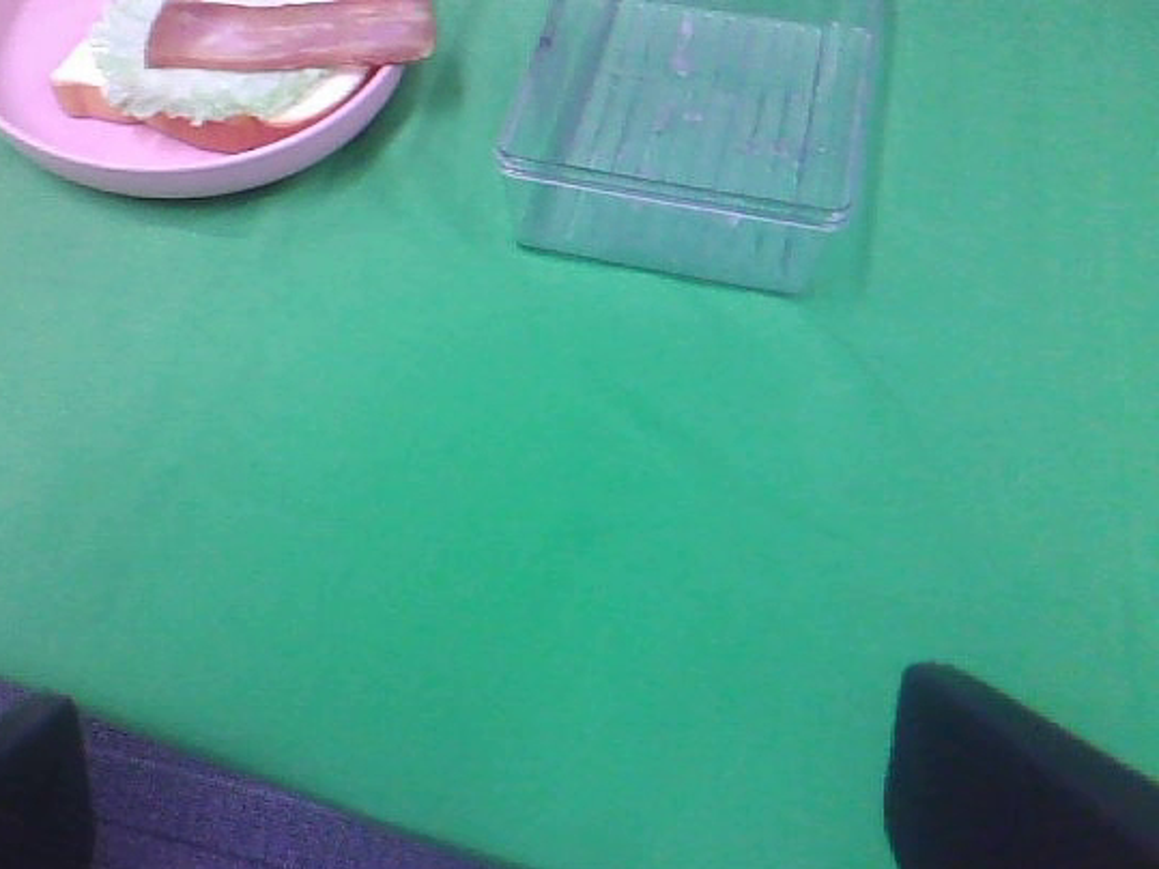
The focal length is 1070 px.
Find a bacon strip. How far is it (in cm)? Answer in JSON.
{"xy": [224, 37], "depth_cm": 44.6}
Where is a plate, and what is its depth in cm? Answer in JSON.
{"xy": [9, 44], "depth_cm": 48.9}
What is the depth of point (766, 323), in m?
0.407
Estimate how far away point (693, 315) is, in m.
0.410
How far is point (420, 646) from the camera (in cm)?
34.4
